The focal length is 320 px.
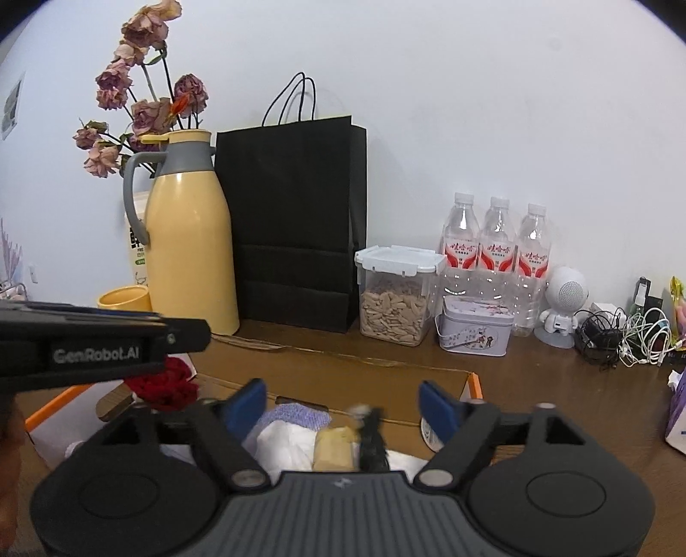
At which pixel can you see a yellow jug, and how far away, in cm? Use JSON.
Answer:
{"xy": [193, 253], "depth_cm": 38.8}

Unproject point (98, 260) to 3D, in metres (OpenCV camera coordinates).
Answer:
(-0.778, -0.153, 0.783)

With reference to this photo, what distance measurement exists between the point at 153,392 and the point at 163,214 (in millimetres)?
283

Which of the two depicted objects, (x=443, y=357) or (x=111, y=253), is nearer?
(x=443, y=357)

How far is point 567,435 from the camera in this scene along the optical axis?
68 mm

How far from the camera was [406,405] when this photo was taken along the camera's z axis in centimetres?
29.0

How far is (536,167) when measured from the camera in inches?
16.92

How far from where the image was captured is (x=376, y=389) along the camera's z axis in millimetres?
291

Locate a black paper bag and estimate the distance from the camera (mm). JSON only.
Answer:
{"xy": [296, 223], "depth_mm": 466}

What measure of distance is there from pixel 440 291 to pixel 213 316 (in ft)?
1.134

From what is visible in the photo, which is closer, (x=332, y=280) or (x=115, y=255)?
(x=332, y=280)

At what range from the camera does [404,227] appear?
1.752 ft

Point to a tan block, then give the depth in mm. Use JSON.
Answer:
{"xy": [332, 448], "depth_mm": 166}

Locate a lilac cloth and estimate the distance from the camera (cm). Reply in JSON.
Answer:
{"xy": [299, 415], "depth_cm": 20.8}

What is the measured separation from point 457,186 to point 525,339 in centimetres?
28.3

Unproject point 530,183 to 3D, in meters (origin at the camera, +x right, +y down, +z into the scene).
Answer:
(0.315, -0.212, 0.443)

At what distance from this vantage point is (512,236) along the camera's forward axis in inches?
17.91

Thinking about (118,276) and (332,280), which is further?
(118,276)

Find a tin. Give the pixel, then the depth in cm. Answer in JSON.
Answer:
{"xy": [473, 332], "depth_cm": 42.4}

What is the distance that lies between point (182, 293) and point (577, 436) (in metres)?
0.442

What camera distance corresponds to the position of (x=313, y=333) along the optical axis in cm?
49.5

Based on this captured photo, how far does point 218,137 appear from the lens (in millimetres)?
459

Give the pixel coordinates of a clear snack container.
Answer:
(396, 295)
